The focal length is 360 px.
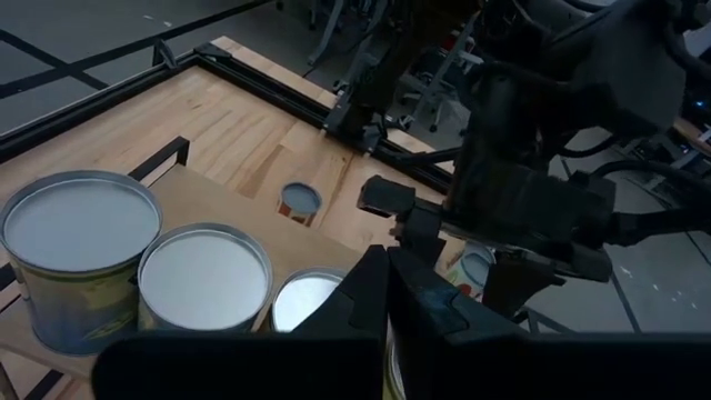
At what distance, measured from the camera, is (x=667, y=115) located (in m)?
0.191

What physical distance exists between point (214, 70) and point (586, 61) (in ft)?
2.476

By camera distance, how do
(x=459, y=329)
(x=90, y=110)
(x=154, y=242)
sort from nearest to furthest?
(x=459, y=329), (x=154, y=242), (x=90, y=110)

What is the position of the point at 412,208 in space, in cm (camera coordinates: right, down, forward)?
(3.7, 0.3, 24.6)

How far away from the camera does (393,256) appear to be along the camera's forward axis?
97 millimetres

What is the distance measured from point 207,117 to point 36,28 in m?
2.207

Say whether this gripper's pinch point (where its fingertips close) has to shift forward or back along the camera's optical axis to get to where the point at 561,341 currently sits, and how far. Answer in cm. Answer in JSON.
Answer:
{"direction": "back", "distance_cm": 7.5}

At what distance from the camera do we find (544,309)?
2.125 meters

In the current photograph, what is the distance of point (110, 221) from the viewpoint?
7.07 inches

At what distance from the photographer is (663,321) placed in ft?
8.395

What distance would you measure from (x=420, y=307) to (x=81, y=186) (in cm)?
19.6

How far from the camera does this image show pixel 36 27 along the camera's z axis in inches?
79.65

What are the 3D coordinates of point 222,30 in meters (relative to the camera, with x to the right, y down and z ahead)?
(-1.068, -1.365, 2.818)

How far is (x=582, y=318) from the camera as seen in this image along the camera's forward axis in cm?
222.0

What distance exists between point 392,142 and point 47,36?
7.571ft

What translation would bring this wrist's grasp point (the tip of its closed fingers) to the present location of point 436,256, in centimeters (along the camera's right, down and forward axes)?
(4.3, 1.7, 13.6)

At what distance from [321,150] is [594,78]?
0.595 meters

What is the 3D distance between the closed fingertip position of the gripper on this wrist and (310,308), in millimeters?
94

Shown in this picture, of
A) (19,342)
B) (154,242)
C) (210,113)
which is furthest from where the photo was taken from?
(210,113)

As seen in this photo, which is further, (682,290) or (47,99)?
(682,290)

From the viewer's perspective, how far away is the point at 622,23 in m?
0.188

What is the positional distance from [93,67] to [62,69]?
144mm

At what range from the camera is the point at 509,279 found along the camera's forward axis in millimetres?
261

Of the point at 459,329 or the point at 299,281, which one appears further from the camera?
the point at 299,281

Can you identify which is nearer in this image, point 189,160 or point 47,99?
point 189,160

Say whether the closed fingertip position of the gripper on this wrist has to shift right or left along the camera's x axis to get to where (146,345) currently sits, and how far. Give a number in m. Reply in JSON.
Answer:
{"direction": "left", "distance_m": 0.030}

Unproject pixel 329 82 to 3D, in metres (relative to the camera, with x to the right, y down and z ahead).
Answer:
(-0.232, -0.978, 2.913)
